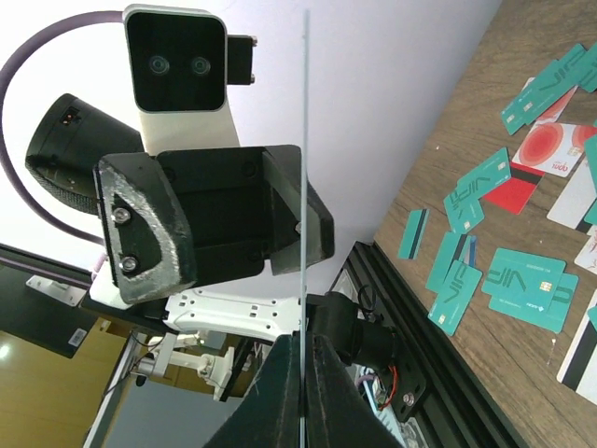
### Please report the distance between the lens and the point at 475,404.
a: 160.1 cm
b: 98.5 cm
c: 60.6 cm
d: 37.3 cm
d

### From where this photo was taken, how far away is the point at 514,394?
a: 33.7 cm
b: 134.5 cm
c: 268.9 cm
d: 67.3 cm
a

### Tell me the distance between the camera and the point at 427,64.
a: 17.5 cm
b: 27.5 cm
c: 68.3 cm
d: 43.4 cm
c

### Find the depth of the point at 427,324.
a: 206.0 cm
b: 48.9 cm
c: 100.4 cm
b

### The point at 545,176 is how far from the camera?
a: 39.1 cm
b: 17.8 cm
a

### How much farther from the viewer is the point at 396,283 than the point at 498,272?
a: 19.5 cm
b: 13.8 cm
a

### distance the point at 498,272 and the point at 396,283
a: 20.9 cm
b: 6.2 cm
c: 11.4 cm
a

